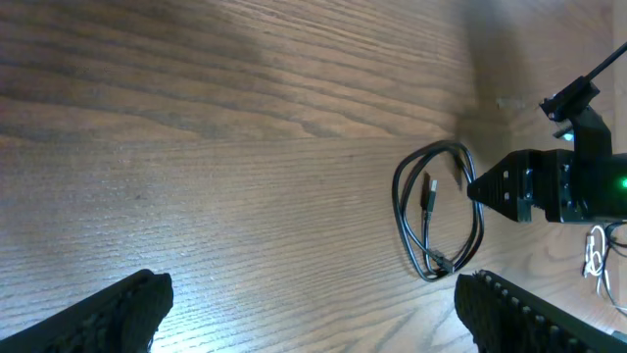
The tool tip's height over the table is 5.3in.
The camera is 8.4in above the table.
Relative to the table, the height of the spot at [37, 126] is 0.0in.
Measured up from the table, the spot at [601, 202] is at 5.1in.
